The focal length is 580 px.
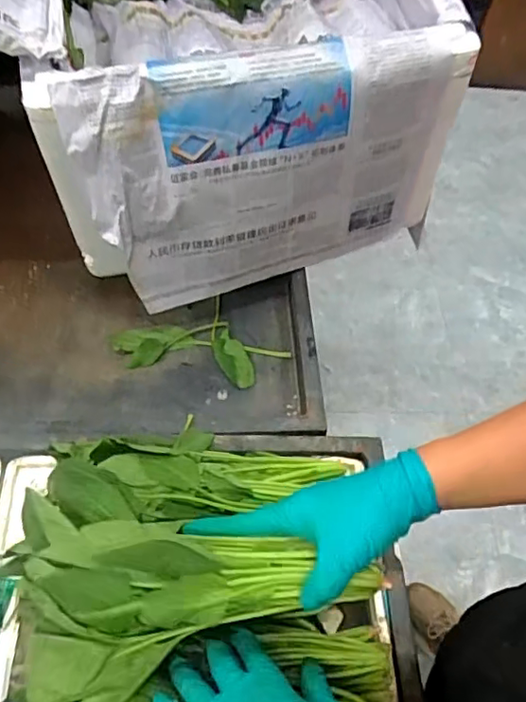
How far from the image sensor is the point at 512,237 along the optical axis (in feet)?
5.723

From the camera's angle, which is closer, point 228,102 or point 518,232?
point 228,102

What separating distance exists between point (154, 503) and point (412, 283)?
134.8 cm

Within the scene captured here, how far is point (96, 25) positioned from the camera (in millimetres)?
753

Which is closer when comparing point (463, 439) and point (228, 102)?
point (463, 439)

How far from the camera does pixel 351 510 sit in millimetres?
408

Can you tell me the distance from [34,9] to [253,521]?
0.537m

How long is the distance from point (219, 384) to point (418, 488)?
1.161ft

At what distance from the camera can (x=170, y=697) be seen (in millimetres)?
403

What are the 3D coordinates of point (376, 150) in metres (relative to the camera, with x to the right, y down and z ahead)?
(0.123, -0.213, 0.650)

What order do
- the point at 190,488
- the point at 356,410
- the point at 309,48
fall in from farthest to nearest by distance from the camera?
the point at 356,410
the point at 309,48
the point at 190,488

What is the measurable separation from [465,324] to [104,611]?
1390 millimetres

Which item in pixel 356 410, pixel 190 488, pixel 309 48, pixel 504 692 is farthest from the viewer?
pixel 356 410

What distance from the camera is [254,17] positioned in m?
0.786

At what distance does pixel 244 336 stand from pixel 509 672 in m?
0.481

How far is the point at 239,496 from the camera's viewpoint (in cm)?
50.0

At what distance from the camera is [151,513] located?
18.67 inches

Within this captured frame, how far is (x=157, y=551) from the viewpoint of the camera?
1.286 feet

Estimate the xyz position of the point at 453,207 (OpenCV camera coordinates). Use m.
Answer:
(0.566, -0.415, 1.772)

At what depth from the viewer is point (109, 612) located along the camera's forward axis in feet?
1.281

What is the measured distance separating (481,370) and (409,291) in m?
0.317

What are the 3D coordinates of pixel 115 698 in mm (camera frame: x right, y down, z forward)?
(-104, 247, 395)

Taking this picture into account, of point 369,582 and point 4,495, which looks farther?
point 4,495
